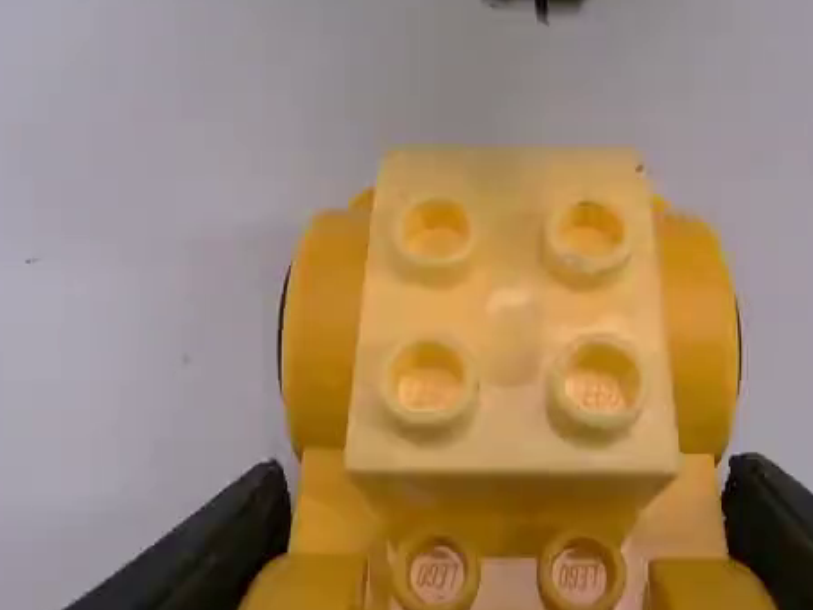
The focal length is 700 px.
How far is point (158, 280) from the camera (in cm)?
11.9
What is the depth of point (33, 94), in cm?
14.1
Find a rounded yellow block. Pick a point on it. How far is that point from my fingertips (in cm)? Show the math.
Where the fingertips would meet: pixel (510, 497), depth: about 9.5 cm
Rounded yellow block: pixel (700, 318), depth: about 8.3 cm
Forward = object depth - fingertip depth = 8.3 - 9.5 = -1.2 cm
Right of the fingertips: about 2.2 cm
Down from the fingertips: about -2.6 cm
Distance = sqrt(forward^2 + right^2 + down^2) = sqrt((-1.2)^2 + 2.2^2 + (-2.6)^2) = 3.6 cm
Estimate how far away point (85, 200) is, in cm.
12.8
